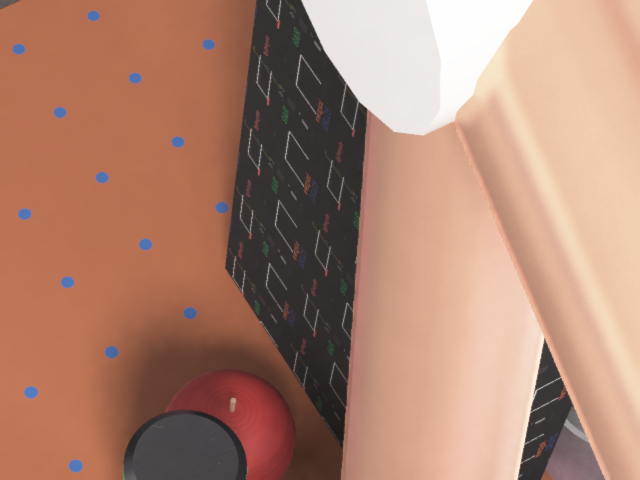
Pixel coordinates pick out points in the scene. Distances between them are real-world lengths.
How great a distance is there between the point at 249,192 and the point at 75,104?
0.17 m

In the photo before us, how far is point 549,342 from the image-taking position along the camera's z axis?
1.944 ft

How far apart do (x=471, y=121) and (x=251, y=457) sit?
556 mm

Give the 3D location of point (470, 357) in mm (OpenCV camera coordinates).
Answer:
(45, 35, 725)

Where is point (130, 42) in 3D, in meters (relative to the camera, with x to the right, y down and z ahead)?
(-0.101, -0.105, 1.297)

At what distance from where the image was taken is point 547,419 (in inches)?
41.49

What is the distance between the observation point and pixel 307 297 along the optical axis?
3.735 feet

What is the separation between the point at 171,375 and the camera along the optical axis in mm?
1203

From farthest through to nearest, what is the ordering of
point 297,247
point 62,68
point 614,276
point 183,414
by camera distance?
1. point 62,68
2. point 297,247
3. point 183,414
4. point 614,276

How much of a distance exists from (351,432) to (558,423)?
0.28 metres

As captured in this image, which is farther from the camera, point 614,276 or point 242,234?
point 242,234

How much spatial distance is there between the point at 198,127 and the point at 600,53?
71.1 cm

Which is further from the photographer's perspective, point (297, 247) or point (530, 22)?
point (297, 247)

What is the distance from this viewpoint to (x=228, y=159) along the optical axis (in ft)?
4.16

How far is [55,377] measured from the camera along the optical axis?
47.13 inches

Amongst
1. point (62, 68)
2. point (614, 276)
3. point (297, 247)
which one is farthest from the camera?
point (62, 68)

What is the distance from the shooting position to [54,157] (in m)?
1.26

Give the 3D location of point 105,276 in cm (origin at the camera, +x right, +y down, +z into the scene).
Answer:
(-10.8, 1.8, 122.7)

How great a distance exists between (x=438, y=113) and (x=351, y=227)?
1.499ft

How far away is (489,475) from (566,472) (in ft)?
1.27

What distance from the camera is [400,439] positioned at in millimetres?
770

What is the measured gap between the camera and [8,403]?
1.19 m
